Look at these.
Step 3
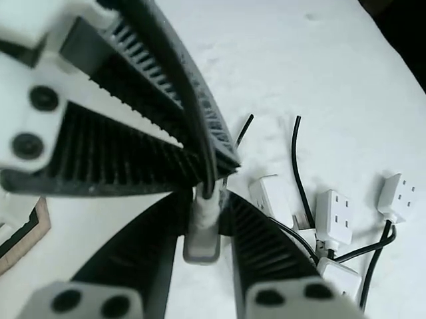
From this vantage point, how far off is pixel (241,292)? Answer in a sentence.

From where the picture was taken, pixel (241,292) is about 0.082 m away.

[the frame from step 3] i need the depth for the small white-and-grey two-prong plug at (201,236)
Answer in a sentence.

From where the picture was taken, the small white-and-grey two-prong plug at (201,236) is about 0.113 m away.

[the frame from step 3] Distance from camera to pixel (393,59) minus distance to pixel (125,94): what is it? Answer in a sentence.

Pixel (393,59) sits deeper in the scene than pixel (125,94), by 0.365 m.

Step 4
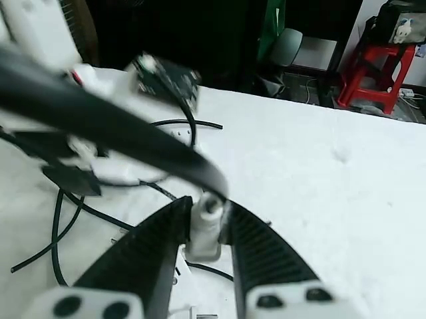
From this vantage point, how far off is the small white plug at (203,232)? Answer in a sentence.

The range from the camera to the small white plug at (203,232) is 0.125 m.

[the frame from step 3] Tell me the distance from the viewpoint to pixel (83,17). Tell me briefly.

Measured from the camera, pixel (83,17) is 0.068 m away.

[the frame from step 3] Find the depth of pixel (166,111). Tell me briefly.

From the lens, pixel (166,111) is about 0.089 m away.

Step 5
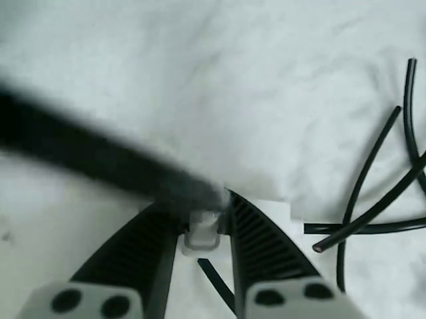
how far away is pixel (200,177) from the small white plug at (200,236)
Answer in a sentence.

The Euclidean distance from the small white plug at (200,236) to pixel (200,177) measures 0.039 m.

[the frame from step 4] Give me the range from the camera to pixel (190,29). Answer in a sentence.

Judging by eye, pixel (190,29) is 0.678 m from the camera.

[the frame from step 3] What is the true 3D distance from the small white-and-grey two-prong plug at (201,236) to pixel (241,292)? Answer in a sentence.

As the crow flies, the small white-and-grey two-prong plug at (201,236) to pixel (241,292) is 0.034 m.

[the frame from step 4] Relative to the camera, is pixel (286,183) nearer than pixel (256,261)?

no

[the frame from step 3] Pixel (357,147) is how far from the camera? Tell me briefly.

Pixel (357,147) is at a depth of 0.356 m.

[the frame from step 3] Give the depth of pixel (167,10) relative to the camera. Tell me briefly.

The range from the camera to pixel (167,10) is 0.356 m.

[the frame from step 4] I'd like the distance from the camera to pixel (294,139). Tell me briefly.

Pixel (294,139) sits 0.413 m from the camera.

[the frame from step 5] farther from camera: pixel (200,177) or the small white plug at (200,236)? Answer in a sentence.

Of pixel (200,177) and the small white plug at (200,236), the one sitting further away is pixel (200,177).

